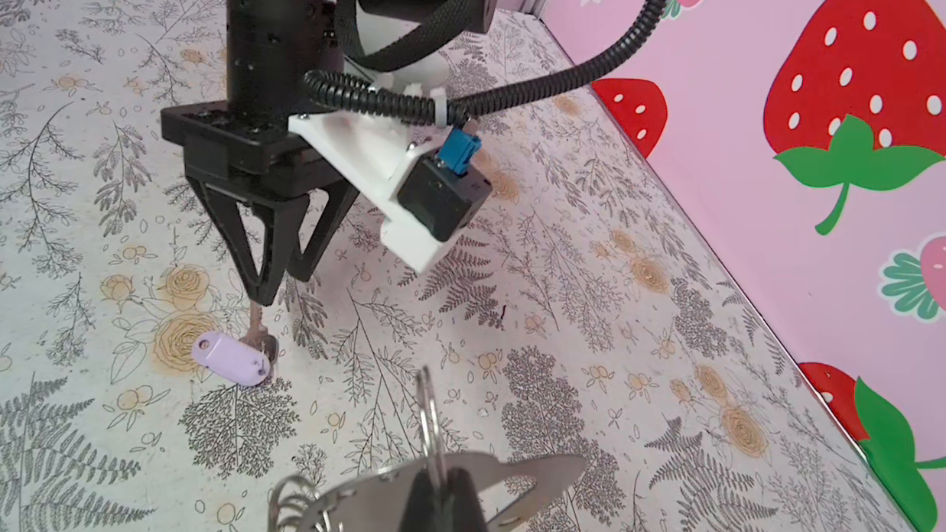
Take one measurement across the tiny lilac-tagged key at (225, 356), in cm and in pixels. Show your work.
Real size ≈ 4.9 cm
Edge pixels: (195, 341), (266, 376)
Size in pixels = √((266 − 195)² + (376 − 341)²) = 79 px
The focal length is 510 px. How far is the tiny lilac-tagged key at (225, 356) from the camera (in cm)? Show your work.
Distance = focal length × real size / size in pixels = 510 × 4.9 / 79 = 31.6 cm
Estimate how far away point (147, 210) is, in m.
0.369
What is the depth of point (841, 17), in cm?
49.8
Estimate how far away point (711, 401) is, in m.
0.432
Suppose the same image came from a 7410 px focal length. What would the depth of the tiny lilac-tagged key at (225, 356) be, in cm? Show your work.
Distance = focal length × real size / size in pixels = 7410 × 4.9 / 79 = 459.6 cm
